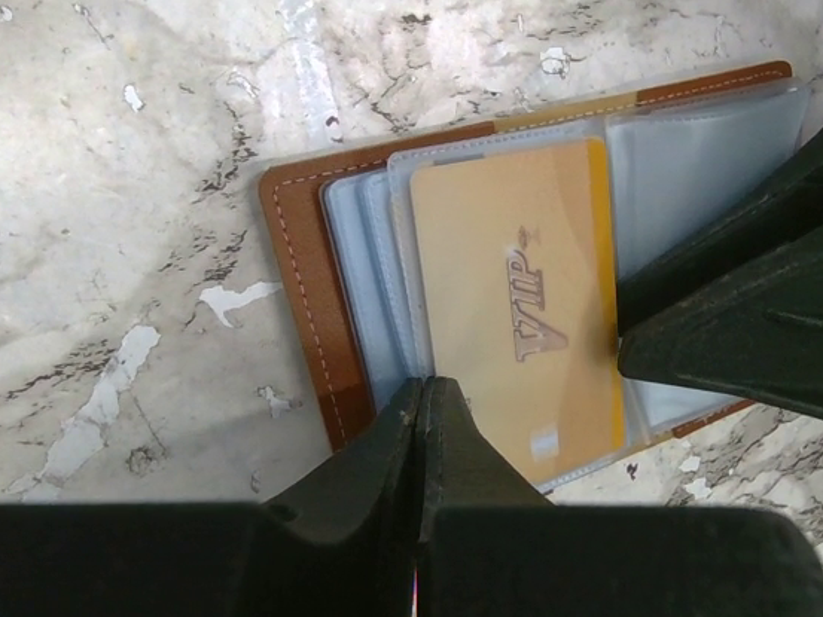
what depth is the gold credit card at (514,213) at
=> Roughly 151 millimeters.
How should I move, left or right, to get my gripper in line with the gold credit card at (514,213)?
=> Right.
